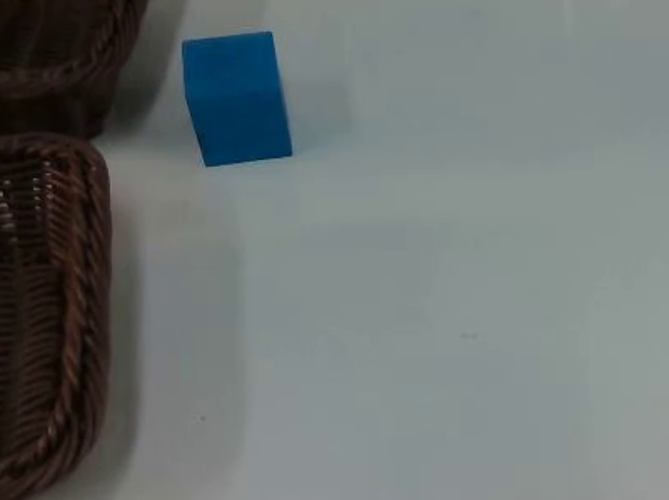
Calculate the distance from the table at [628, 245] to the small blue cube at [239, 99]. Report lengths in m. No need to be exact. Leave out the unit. 0.22
